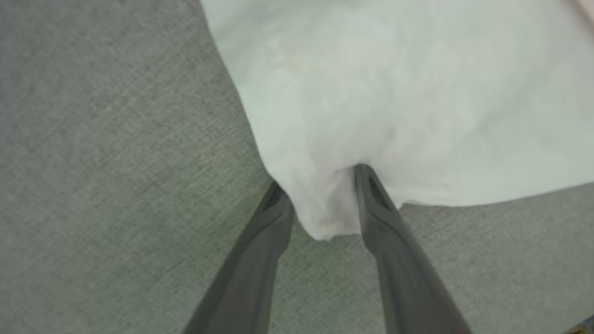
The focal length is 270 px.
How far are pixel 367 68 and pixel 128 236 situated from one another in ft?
0.332

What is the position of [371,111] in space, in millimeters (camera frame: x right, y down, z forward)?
(24, -18, 84)

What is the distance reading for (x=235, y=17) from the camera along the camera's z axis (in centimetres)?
7.5

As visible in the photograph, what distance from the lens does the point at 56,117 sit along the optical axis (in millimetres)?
85

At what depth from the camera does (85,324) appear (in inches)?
4.59

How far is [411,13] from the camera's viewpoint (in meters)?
0.075

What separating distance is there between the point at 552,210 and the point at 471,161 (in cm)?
3.6

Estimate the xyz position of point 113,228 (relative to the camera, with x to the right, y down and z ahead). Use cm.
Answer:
(-6.5, 2.2, 9.8)

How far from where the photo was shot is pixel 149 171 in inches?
3.51

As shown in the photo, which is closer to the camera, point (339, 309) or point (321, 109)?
point (321, 109)

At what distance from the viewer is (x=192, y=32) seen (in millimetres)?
74

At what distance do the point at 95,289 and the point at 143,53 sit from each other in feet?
0.310

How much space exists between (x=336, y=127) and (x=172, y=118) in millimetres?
51

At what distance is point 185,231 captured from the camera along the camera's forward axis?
0.317 feet

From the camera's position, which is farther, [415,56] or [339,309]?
[339,309]

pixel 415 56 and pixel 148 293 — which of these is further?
pixel 148 293

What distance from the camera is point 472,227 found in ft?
0.312

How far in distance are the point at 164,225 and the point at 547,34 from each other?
0.147 meters

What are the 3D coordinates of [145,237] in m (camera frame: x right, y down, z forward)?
(-0.054, 0.025, 0.098)

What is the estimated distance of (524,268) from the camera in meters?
0.100

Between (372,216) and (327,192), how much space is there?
0.073 feet
